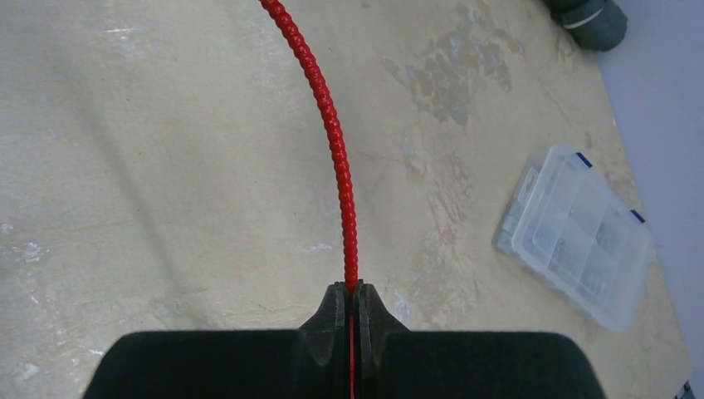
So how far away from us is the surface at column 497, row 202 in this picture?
About 40.5 cm.
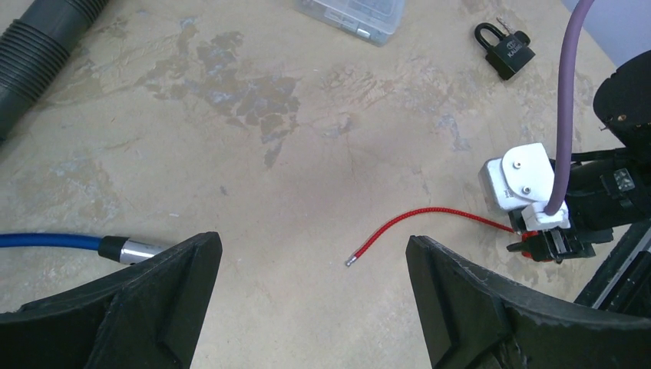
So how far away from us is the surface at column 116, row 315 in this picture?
About 7.5 cm.
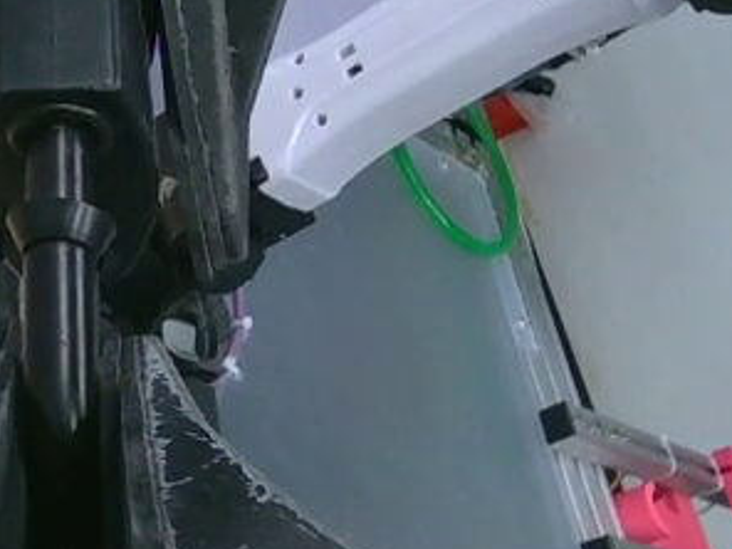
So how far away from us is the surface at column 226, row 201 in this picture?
About 14.9 cm.
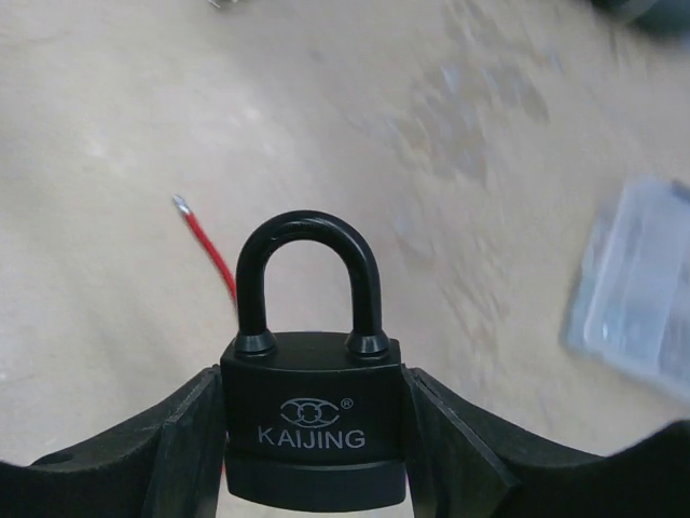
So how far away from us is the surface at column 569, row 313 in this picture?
About 35.5 cm.
